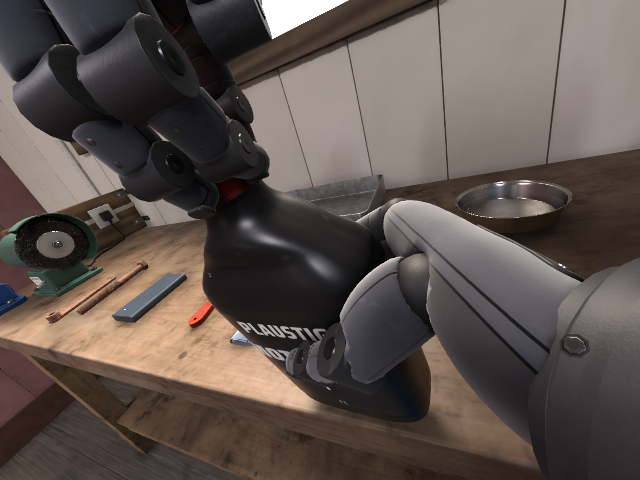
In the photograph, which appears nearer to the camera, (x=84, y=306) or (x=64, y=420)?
(x=84, y=306)

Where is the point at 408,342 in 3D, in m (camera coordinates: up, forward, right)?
(-0.034, 0.084, 0.030)

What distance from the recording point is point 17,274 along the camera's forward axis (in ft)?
4.577

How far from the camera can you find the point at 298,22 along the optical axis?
677mm

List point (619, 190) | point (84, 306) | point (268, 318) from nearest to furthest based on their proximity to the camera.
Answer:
point (268, 318)
point (619, 190)
point (84, 306)

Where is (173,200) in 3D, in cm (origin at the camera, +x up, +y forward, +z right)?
(1.4, 8.7, -5.1)

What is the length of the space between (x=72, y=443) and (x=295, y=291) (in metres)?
2.007

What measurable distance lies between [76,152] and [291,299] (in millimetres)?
1567

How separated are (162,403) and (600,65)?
1680 millimetres

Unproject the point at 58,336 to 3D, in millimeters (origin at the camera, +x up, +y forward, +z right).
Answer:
(-198, 516, -537)

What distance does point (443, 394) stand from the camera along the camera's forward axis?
0.223 m

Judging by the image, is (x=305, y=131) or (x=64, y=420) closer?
(x=305, y=131)

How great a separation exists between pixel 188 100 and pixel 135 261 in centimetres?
93.7

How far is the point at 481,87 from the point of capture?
0.568 m

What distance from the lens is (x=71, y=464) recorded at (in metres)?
1.194

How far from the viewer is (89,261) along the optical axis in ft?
3.178

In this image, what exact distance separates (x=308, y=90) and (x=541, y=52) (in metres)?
0.515

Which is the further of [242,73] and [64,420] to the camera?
[64,420]

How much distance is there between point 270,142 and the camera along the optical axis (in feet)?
2.647

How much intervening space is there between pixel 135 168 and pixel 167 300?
1.756 feet

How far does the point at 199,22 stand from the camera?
0.214ft

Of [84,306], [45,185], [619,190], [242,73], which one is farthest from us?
[45,185]

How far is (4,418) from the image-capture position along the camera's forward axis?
4.320 ft
